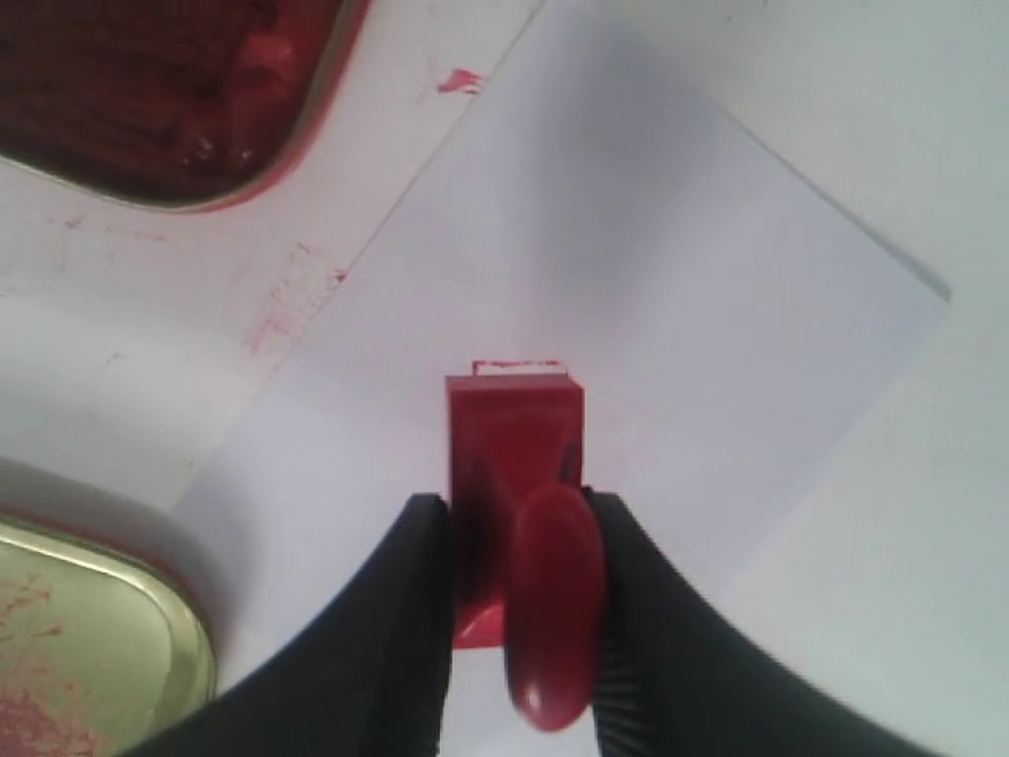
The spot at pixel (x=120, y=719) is 0.00m above the work surface.
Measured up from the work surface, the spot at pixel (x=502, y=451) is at 0.04m.
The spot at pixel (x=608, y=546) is 0.06m above the work surface.
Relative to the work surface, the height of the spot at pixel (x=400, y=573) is 0.07m.
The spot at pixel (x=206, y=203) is 0.02m above the work surface.
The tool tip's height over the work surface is 0.04m.
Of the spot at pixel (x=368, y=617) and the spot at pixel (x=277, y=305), the spot at pixel (x=277, y=305) is lower.
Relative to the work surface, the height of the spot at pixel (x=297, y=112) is 0.02m.
